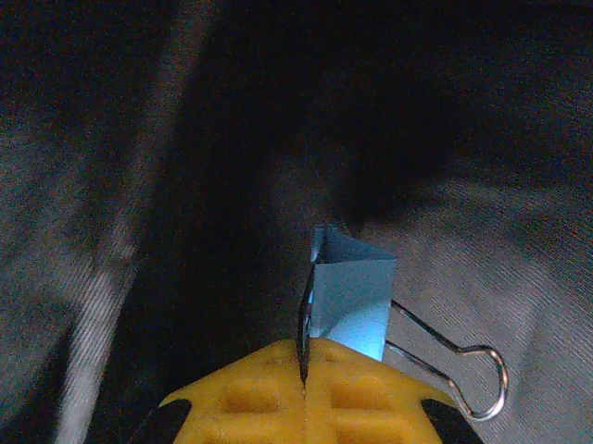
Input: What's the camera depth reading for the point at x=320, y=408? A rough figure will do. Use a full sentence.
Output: Measured from the camera, the point at x=320, y=408 is 61 millimetres away.
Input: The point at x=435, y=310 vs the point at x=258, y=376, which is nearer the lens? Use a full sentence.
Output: Of the two, the point at x=435, y=310 and the point at x=258, y=376, the one nearest the camera is the point at x=258, y=376.
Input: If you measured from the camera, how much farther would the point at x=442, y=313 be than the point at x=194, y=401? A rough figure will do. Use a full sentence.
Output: Measured from the camera, the point at x=442, y=313 sits behind the point at x=194, y=401 by 110 millimetres.
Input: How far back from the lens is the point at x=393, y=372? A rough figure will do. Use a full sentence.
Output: The range from the camera to the point at x=393, y=372 is 72 millimetres.
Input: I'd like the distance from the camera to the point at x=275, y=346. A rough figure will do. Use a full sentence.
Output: Seen from the camera, the point at x=275, y=346 lies at a depth of 85 millimetres.
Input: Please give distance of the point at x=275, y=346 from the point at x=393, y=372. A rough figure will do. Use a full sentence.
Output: The distance of the point at x=275, y=346 from the point at x=393, y=372 is about 27 millimetres.
